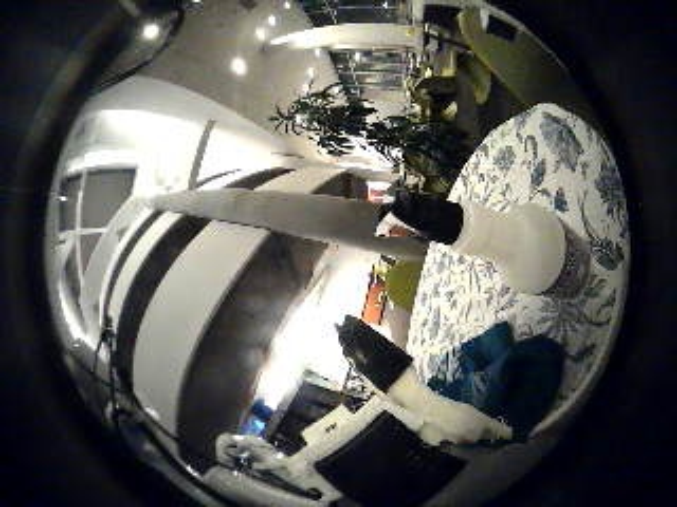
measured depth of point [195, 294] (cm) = 147.1
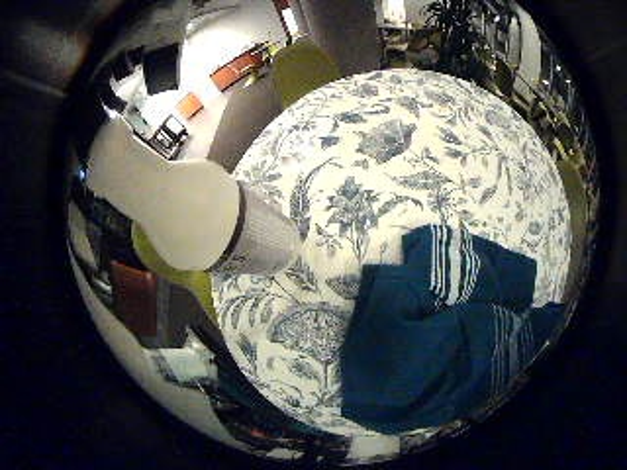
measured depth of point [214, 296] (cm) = 16.6
